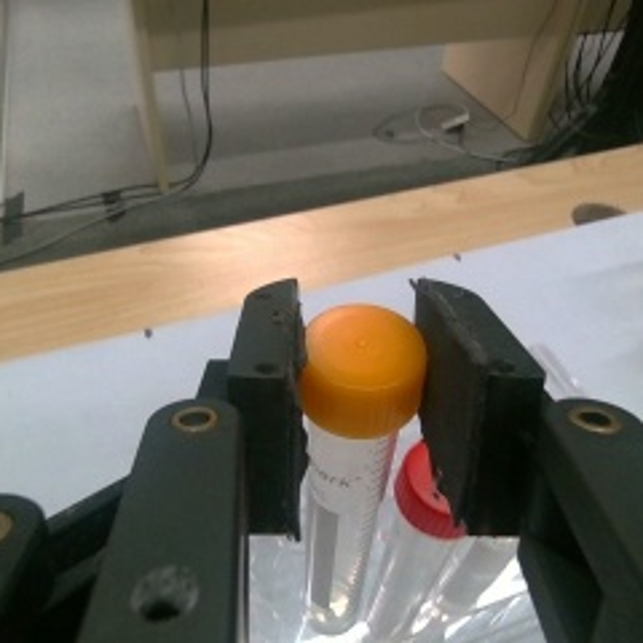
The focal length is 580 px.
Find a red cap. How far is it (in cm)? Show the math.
Pixel: (421, 502)
Edges: (405, 461), (440, 536)
Size in the image = √((440 - 405)² + (536 - 461)²) = 83 px
Actual size ≈ 1.7 cm
Depth = focal length × actual size / size in the image = 580 × 1.7 / 83 = 11.9 cm
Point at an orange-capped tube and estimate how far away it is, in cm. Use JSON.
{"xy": [365, 368], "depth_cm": 9.6}
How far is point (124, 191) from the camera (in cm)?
162.1
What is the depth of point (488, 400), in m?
0.077
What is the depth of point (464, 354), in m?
0.083
